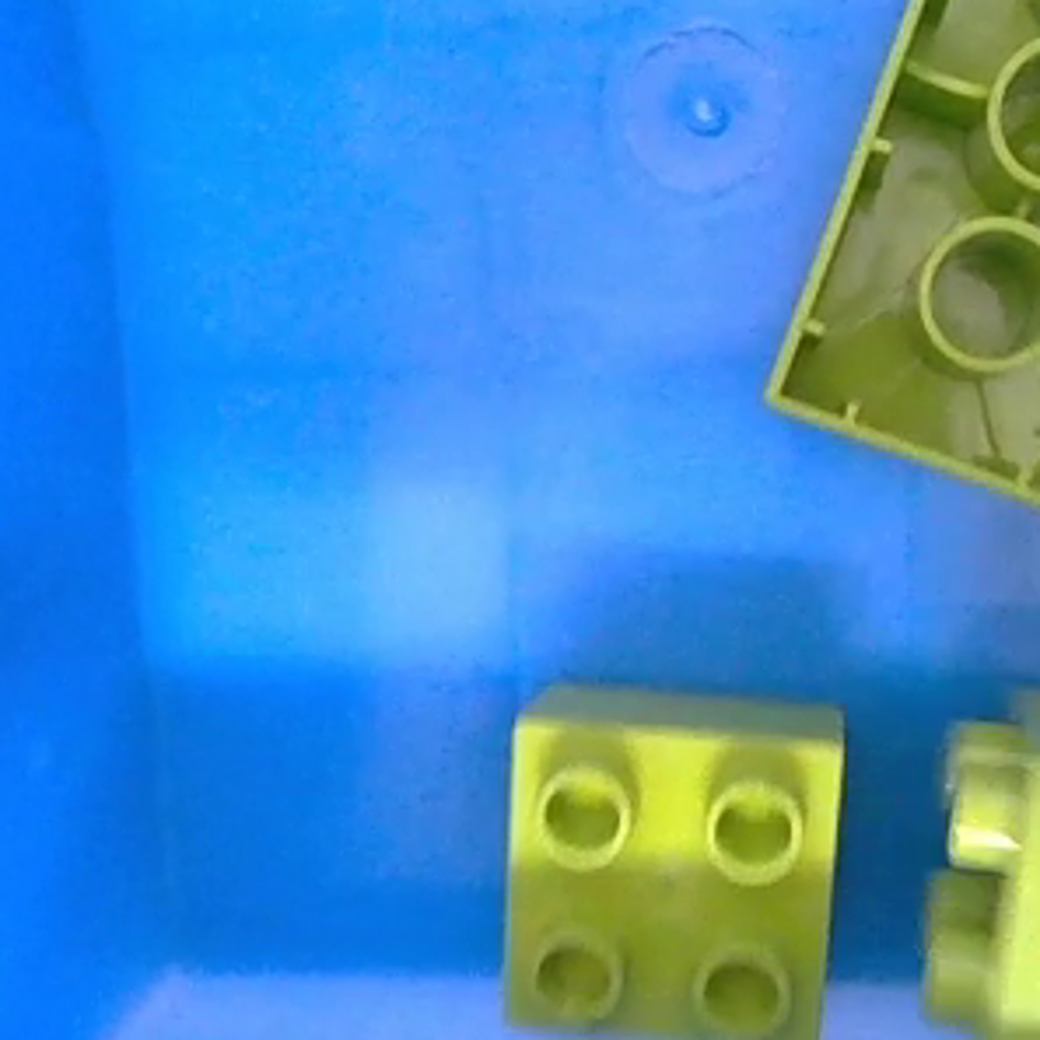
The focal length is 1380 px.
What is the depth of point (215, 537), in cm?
14.9
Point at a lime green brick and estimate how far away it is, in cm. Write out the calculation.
Location: (670, 814)
Opposite edges: (509, 854), (830, 880)
Apparent size = √((830 - 509)² + (880 - 854)²) = 322 px
Actual size ≈ 3.1 cm
Distance from the camera = focal length × actual size / apparent size = 1380 × 3.1 / 322 = 13.3 cm
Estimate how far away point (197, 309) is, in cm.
14.5
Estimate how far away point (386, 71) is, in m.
0.140
